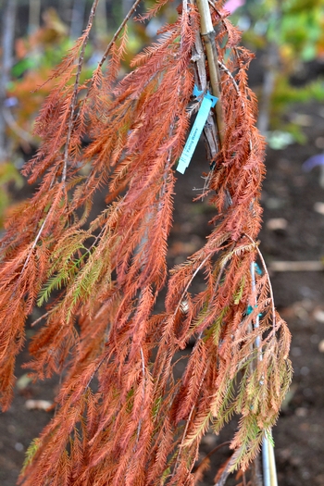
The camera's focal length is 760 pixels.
Question: What's the z-distance of the blue plastic plant tag at pixel <195, 130> from the camera? Reply in plain English.
Answer: 103.5 cm, roughly.

